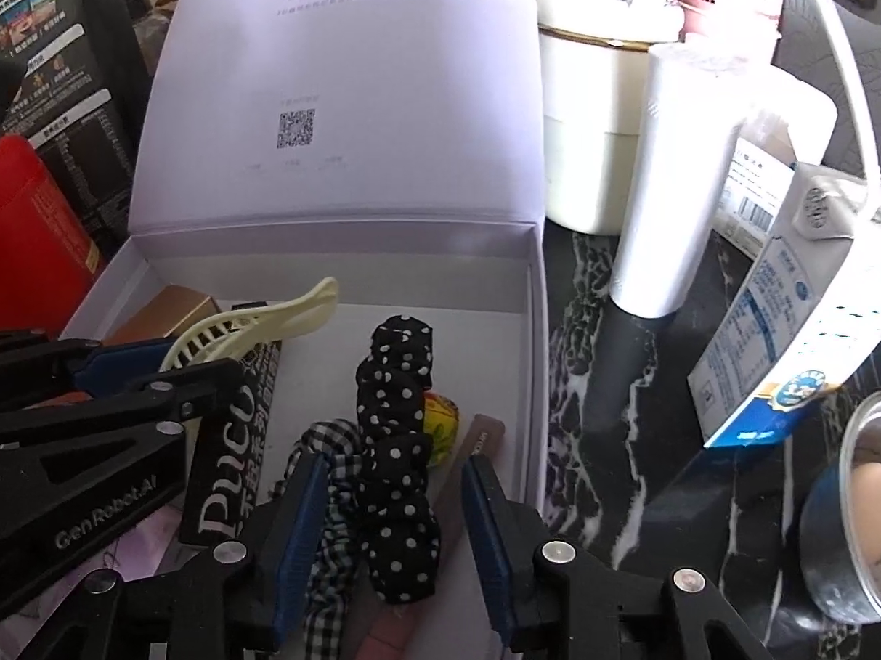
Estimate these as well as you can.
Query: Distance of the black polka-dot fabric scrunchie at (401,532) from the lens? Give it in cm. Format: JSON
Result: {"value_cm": 12.6}
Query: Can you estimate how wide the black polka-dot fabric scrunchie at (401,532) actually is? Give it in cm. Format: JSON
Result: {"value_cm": 2.0}
